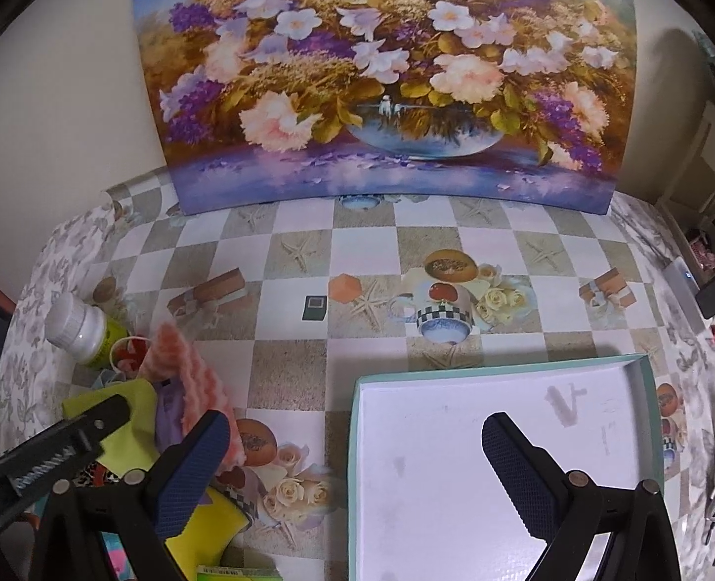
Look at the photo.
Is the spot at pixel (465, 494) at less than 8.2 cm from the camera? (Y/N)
N.
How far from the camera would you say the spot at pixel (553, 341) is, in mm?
Its depth is about 235 mm.
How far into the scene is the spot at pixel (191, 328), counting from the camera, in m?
0.263 m, roughly.
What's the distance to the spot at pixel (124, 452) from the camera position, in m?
0.129 m, roughly.
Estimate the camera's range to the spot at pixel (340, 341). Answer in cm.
About 24.9 cm from the camera.
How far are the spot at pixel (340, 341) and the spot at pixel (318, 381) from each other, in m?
Around 0.038 m, point to point.
